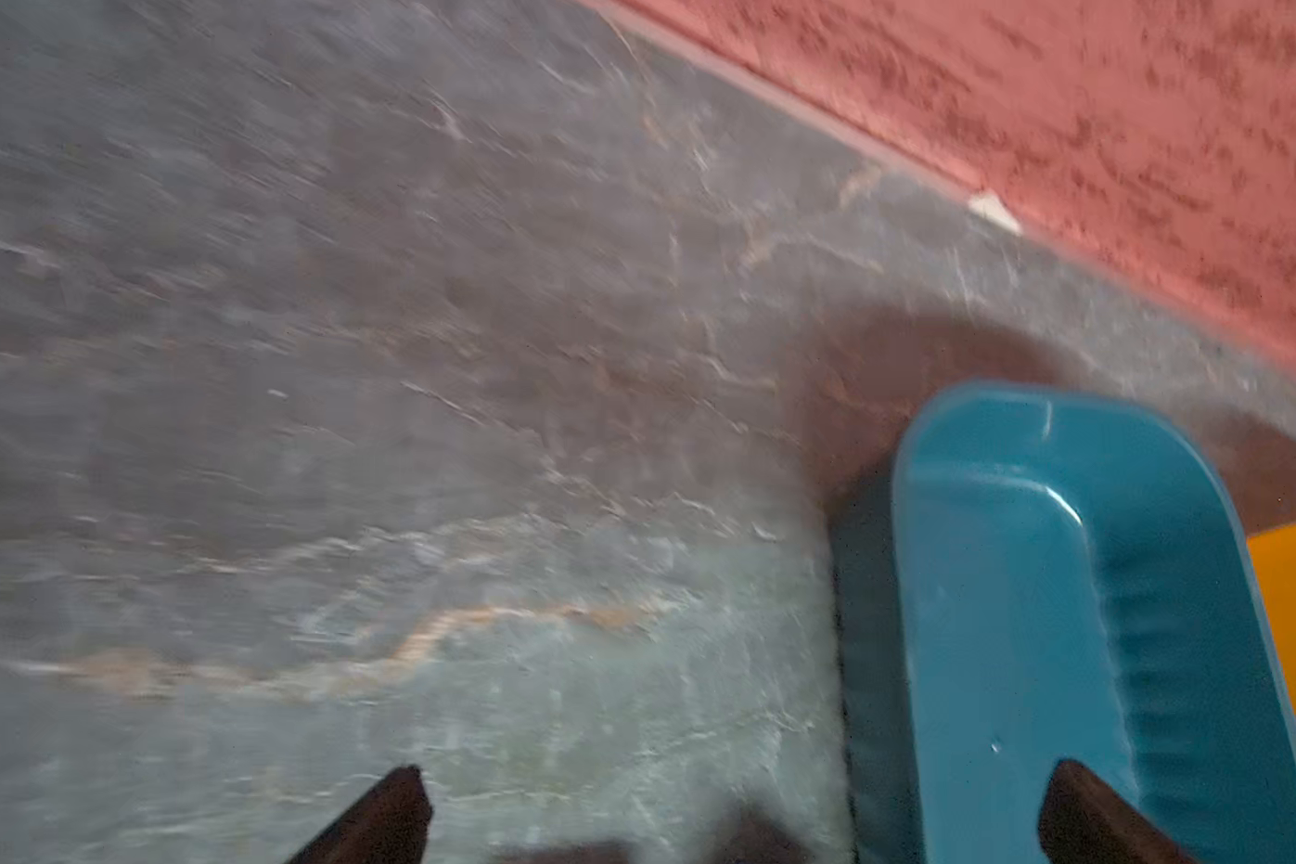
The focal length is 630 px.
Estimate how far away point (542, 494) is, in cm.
22.8
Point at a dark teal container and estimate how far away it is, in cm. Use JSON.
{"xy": [1053, 623], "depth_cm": 28.3}
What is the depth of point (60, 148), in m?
0.209
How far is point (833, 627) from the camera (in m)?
0.249
